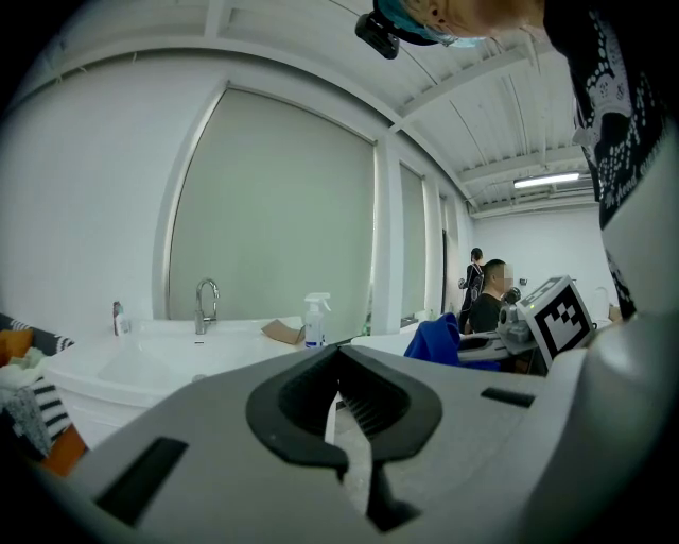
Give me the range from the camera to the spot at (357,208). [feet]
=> 4.8 ft
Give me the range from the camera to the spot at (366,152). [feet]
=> 5.2 ft
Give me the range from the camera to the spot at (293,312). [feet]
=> 3.7 ft
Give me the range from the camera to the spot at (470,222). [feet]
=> 10.7 ft
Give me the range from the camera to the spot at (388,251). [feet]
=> 4.9 ft
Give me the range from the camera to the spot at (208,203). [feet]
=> 2.6 ft
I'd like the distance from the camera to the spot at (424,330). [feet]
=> 0.4 ft
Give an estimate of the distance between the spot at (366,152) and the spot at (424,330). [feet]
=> 6.6 ft
